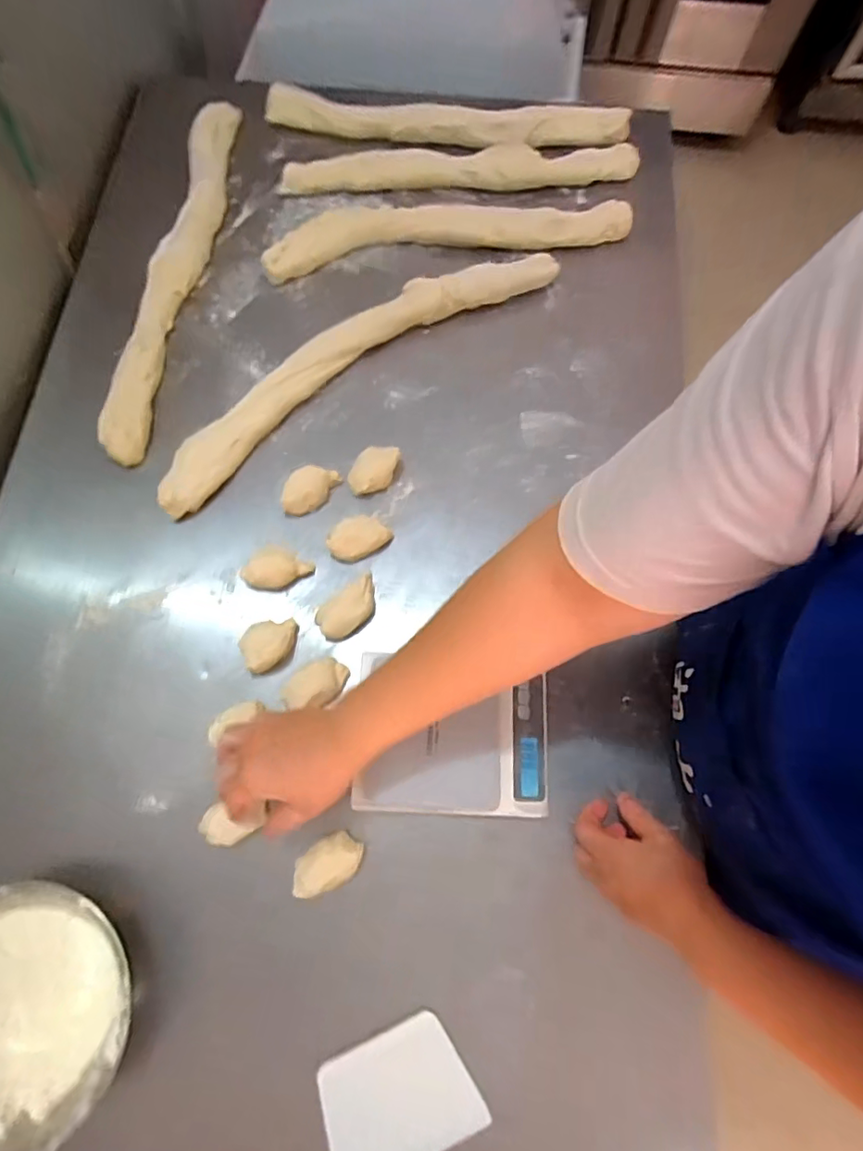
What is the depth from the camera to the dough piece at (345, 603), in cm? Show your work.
Opposite edges: (318, 628), (374, 587)
Physical size across the view ≈ 7.3 cm
Size in the image = √((374 - 318)² + (628 - 587)²) = 69 px
Focal length ≈ 560 px
Distance = focal length × physical size / size in the image = 560 × 7.3 / 69 = 59.2 cm
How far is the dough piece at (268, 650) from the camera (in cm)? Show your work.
Opposite edges: (239, 643), (296, 643)
Physical size across the view ≈ 5.8 cm
Size in the image = 296 - 239 = 57 px
Distance = focal length × physical size / size in the image = 560 × 5.8 / 57 = 57.0 cm
